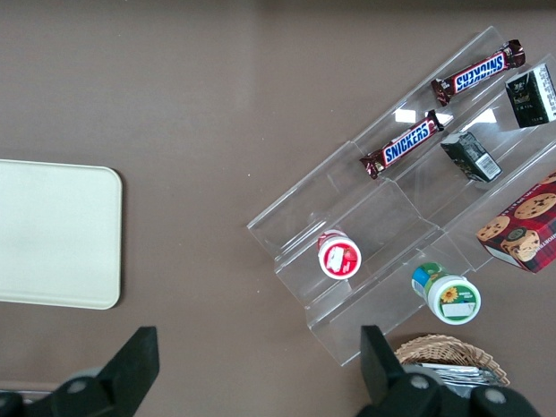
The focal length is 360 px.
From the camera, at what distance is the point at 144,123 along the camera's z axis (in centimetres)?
59.7

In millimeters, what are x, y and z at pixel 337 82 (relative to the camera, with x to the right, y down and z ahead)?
(97, -204, 572)

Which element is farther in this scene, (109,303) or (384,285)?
(109,303)

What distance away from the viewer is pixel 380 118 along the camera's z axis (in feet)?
1.88

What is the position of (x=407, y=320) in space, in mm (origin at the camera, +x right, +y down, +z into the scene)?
(222, 192, 606)

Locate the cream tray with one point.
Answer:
(46, 232)

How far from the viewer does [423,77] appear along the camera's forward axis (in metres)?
0.56

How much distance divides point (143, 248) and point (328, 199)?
12.95 inches

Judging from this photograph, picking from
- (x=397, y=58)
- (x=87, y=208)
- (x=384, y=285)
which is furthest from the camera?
(x=87, y=208)

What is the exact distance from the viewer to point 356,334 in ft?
1.74

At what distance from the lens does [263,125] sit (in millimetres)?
586

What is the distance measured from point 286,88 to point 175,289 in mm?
394

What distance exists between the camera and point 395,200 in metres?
0.58

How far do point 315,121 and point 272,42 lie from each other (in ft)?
0.47

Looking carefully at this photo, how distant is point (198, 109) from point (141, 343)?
51.4cm

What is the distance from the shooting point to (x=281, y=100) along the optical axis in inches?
22.79

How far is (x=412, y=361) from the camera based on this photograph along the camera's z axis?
0.60 metres

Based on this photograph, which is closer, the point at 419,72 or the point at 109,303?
the point at 419,72
